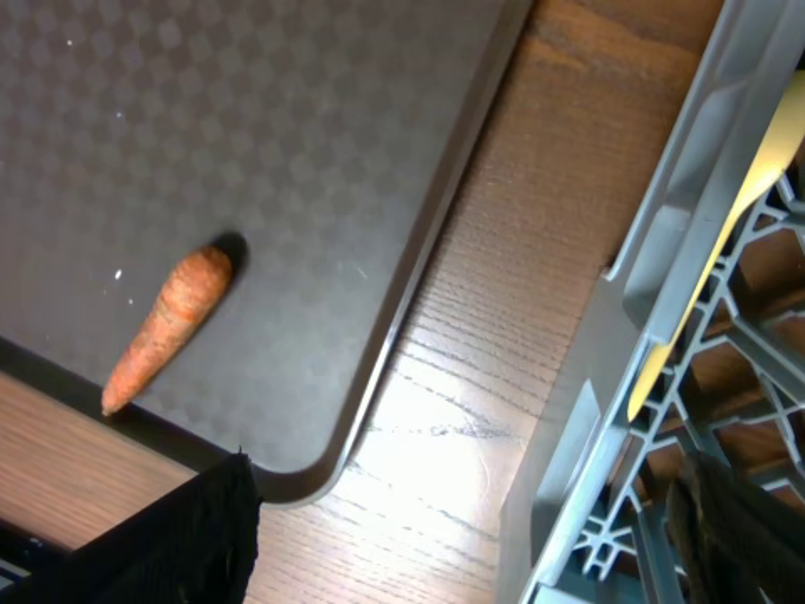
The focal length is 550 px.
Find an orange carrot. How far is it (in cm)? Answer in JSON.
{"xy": [195, 287], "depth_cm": 27.1}
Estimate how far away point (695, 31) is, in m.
0.232
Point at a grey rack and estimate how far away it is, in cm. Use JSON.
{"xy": [582, 522], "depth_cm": 18.1}
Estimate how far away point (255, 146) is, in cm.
27.7
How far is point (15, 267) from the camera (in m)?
0.321
